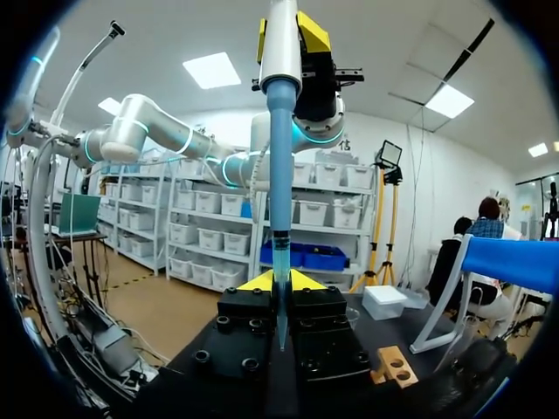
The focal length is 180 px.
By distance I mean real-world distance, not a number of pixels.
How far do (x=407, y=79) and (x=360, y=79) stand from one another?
217.6cm

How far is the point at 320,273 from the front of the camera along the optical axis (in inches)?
80.00

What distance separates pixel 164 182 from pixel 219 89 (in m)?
1.522

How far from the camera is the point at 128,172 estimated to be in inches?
92.63

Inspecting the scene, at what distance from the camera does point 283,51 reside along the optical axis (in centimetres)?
8.5

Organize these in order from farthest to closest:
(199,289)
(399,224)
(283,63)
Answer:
(399,224), (199,289), (283,63)

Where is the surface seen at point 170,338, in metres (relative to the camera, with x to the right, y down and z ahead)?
(-0.855, 1.016, 0.923)

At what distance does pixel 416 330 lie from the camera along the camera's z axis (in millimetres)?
304

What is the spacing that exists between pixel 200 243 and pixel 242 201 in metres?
0.709

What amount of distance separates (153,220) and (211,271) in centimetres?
150.7

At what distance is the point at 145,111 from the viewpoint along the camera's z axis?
0.343 metres

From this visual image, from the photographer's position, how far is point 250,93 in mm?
2224

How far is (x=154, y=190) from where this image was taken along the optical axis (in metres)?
2.030

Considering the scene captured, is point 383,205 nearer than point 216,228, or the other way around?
point 383,205

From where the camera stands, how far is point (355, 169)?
176.7 centimetres

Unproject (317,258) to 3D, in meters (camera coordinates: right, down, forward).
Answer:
(0.327, 0.519, 1.694)

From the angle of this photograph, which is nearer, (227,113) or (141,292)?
(141,292)
